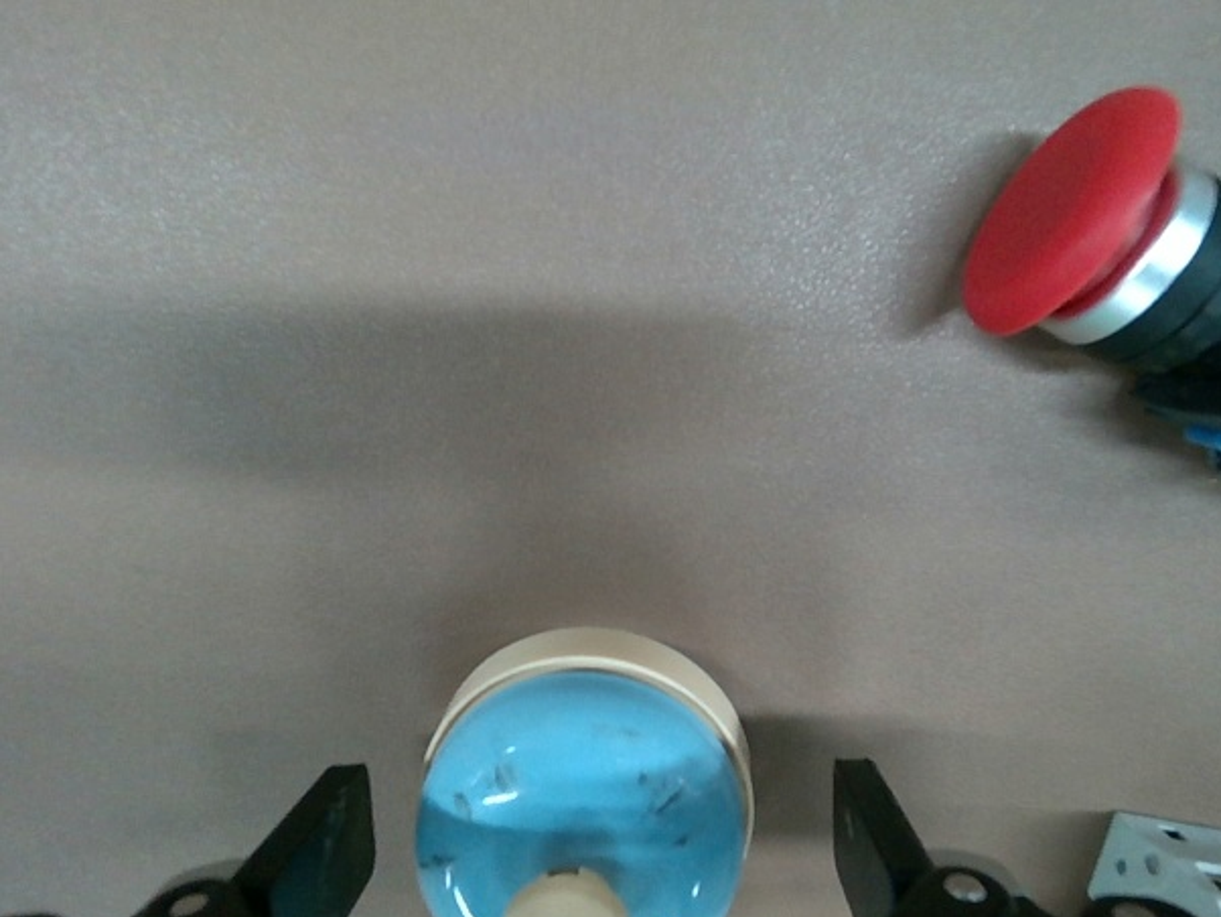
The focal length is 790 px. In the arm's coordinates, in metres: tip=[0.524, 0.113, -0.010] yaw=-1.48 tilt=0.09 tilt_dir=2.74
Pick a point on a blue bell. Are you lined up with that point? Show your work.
Blue bell: pixel (585, 802)
Spot straight below the gripper: (601, 775)
Error right in the picture ≈ 0.001 m
Error up in the picture ≈ 0.019 m, after correcting for the viewing angle (in raw pixels, the point is below the landing spot)
Picture right, in the arm's axes = (cos(yaw), sin(yaw)) = (cos(-1.48), sin(-1.48)) = (0.091, -0.996)
Picture up, in the arm's axes = (-sin(yaw), cos(yaw)) = (0.996, 0.091)
Move = error right × picture right + error up × picture up = 0.001 × (0.091, -0.996) + 0.019 × (0.996, 0.091) = (0.019, 0.001) m
Goal = tip + move = (0.524, 0.113) + (0.019, 0.001) = (0.543, 0.114) m
Distance to move = √(0.019² + 0.001²) = 0.019 m
Lined up (within 0.02 m)? 0.019 < 0.02, so yes
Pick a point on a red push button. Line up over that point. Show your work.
Red push button: pixel (1096, 232)
Spot straight below the gripper: (601, 775)
Error right in the picture ≈ 0.073 m
Error up in the picture ≈ 0.104 m
Picture right, in the arm's axes = (cos(yaw), sin(yaw)) = (cos(-1.48), sin(-1.48)) = (0.091, -0.996)
Picture up, in the arm's axes = (-sin(yaw), cos(yaw)) = (0.996, 0.091)
Move = error right × picture right + error up × picture up = 0.073 × (0.091, -0.996) + 0.104 × (0.996, 0.091) = (0.110, -0.063) m
Goal = tip + move = (0.524, 0.113) + (0.110, -0.063) = (0.634, 0.050) m
Distance to move = √(0.110² + (-0.063)²) = 0.127 m
Lined up before the move (within 0.02 m)? 0.127 ≥ 0.02, so no
